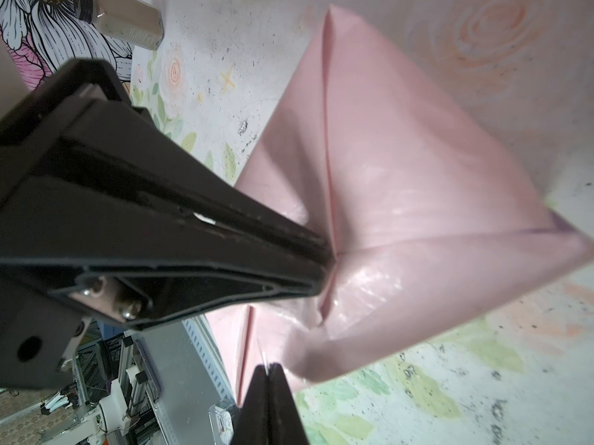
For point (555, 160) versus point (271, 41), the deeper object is point (271, 41).
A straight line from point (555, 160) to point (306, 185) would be 14.9 centimetres long.
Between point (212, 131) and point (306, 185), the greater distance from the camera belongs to point (212, 131).
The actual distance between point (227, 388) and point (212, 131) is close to 36.9 centimetres.
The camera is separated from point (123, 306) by 8.0 centimetres.
